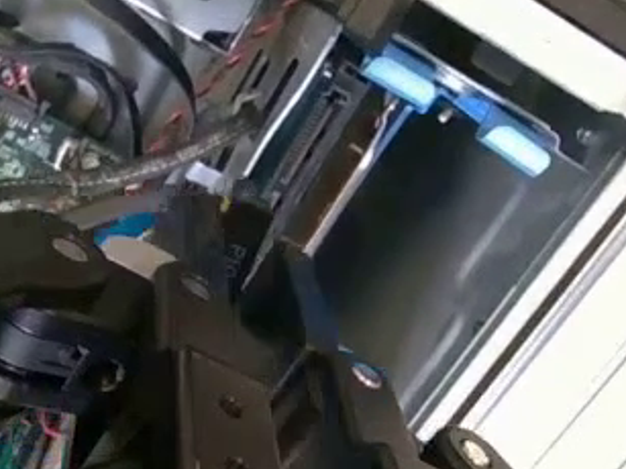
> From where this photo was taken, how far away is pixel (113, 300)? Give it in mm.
113 mm.
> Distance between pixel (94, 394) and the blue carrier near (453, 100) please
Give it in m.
0.132 m.
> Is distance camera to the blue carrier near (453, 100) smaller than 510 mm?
Yes.
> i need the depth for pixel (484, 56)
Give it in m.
0.182 m.
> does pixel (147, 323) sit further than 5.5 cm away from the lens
Yes.
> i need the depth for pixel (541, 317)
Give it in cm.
19.9 cm.
